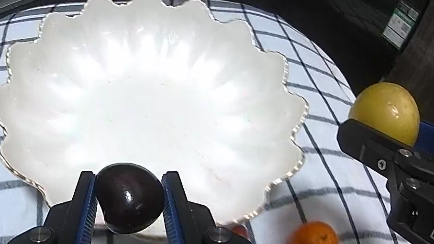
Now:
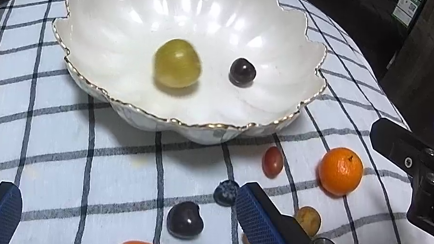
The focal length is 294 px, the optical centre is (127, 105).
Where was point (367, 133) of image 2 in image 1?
[349, 189]
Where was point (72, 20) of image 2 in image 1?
[13, 84]
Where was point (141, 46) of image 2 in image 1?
[96, 101]
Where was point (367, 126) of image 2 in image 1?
[350, 181]
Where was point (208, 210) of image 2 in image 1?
out of view
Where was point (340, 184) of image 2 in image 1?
out of view
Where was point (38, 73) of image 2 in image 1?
out of view
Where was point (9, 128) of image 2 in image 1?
out of view
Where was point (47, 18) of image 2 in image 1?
out of view
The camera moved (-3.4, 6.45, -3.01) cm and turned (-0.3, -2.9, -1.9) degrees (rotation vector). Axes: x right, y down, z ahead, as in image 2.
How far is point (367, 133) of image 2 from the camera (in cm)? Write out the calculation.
Same point in image 1: (349, 189)
Lens distortion: too large to triangulate
Depth by eye ≈ 25.7 cm
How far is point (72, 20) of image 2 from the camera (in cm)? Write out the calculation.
Same point in image 1: (13, 84)
Lens distortion: too large to triangulate
Depth by eye ≈ 29.2 cm
